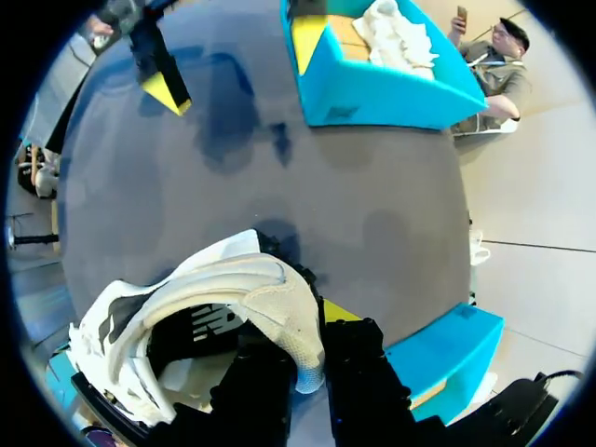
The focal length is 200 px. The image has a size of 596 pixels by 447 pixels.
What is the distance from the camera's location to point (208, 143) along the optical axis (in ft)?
0.774

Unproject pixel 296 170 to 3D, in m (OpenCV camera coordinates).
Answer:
(-0.021, -0.081, 0.264)

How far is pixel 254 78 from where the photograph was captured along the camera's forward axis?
243 mm

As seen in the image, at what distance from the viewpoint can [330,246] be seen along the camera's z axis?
0.278 metres

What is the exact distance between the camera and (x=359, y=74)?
146 millimetres

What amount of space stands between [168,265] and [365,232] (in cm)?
30.3

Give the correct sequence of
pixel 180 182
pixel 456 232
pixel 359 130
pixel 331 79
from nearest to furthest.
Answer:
pixel 331 79, pixel 180 182, pixel 359 130, pixel 456 232

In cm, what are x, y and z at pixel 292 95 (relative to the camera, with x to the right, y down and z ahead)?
(-2.9, -21.1, 25.7)

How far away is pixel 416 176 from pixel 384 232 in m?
0.124

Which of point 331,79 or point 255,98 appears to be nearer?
point 331,79

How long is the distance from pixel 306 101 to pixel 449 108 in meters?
0.230

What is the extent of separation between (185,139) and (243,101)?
10.6 centimetres

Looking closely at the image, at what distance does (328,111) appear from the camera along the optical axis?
0.221 m

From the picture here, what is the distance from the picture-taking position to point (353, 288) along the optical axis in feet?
0.944

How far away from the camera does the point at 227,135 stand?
241mm

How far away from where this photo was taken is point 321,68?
0.159 metres

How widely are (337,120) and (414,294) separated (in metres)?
0.326

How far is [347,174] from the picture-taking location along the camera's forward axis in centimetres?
27.9

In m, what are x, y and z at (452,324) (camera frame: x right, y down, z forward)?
(0.293, 0.199, 0.295)

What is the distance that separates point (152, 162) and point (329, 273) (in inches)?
12.84

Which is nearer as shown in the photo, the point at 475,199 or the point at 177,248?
the point at 177,248

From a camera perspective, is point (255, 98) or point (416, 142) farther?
point (416, 142)

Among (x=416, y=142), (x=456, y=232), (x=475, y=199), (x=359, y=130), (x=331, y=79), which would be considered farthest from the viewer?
(x=475, y=199)
